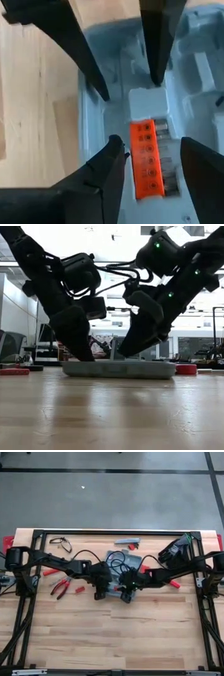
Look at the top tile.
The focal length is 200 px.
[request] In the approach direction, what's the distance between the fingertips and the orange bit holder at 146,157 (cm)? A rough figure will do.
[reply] 1 cm
